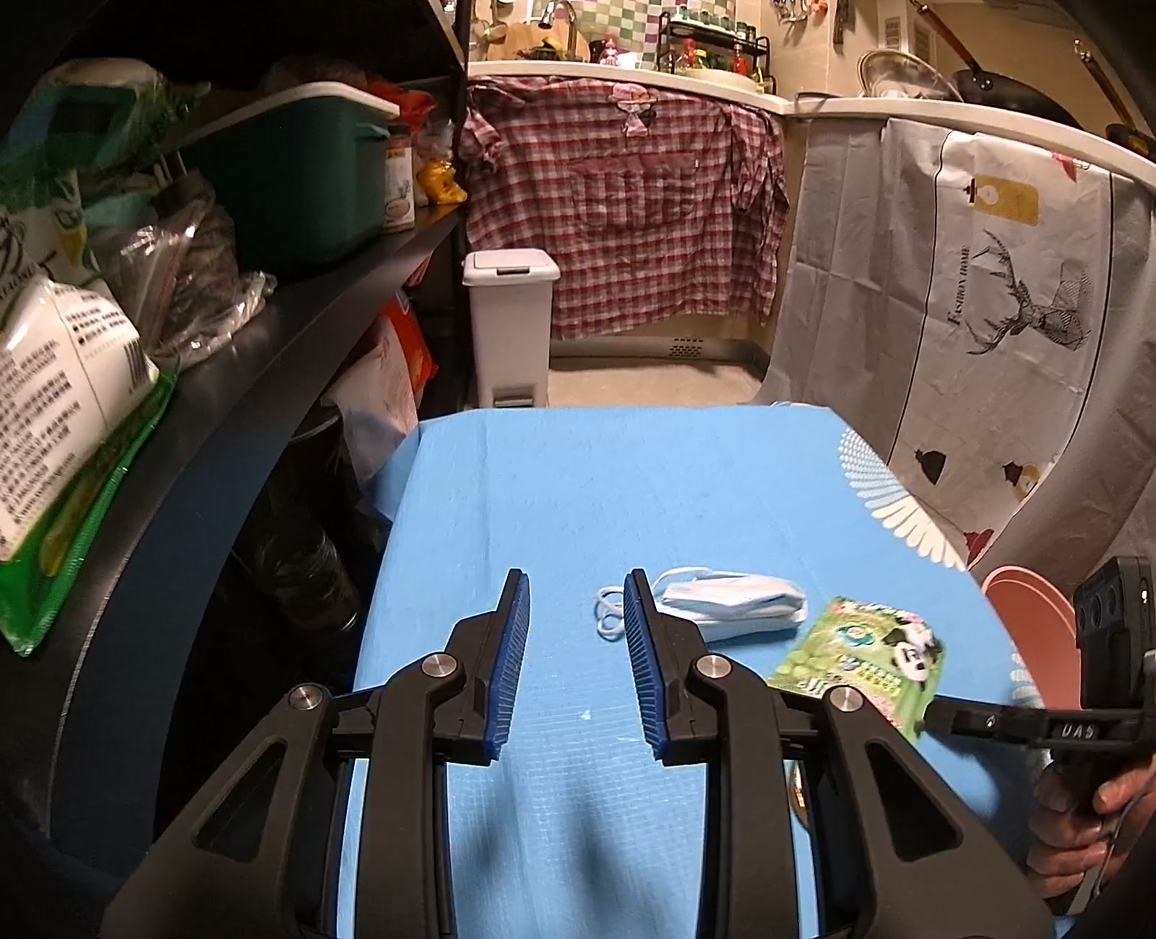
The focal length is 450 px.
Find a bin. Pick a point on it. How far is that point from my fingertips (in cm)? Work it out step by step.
Where the fingertips would meet: pixel (577, 585), depth ≈ 13.1 cm
Bin: pixel (511, 284), depth ≈ 81.5 cm
Ahead = object depth − fingertip depth = 81.5 − 13.1 = 68.4 cm
Right of the fingertips ≈ -13.1 cm
Down from the fingertips ≈ -39.8 cm
Straight-line distance = √(ahead² + right² + down²) = √(68.4² + (-13.1)² + (-39.8)²) = 80.2 cm
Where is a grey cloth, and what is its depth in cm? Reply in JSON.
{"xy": [857, 295], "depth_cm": 71.9}
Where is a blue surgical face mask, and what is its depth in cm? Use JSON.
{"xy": [728, 604], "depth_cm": 22.0}
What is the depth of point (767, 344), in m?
1.14
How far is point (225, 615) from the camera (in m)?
0.26
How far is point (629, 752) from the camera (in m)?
0.19
